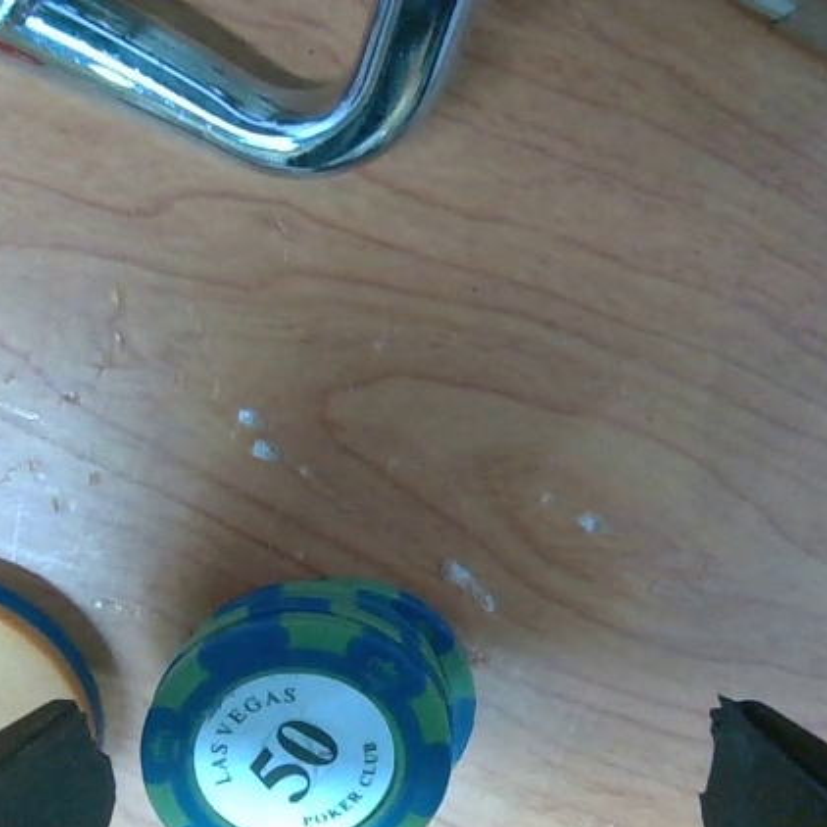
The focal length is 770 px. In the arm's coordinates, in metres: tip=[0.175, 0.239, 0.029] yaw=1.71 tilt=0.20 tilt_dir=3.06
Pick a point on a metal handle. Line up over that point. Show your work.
Metal handle: at (155, 53)
Spot straight below the gripper: (402, 728)
Offset right in the picture ≈ -0.027 m
Offset up in the picture ≈ 0.080 m
Picture right, in the arm's axes = (cos(yaw), sin(yaw)) = (cos(1.71), sin(1.71)) = (-0.139, 0.990)
Picture up, in the arm's axes = (-sin(yaw), cos(yaw)) = (-0.990, -0.139)
Move = offset right × picture right + offset up × picture up = -0.027 × (-0.139, 0.990) + 0.080 × (-0.990, -0.139) = (-0.075, -0.038) m
Target = tip + move = (0.175, 0.239) + (-0.075, -0.038) = (0.100, 0.201) m
Distance to move = √((-0.075)² + (-0.038)²) = 0.084 m
Lined up to begin with (within 0.02 m)? 0.084 ≥ 0.02, so no
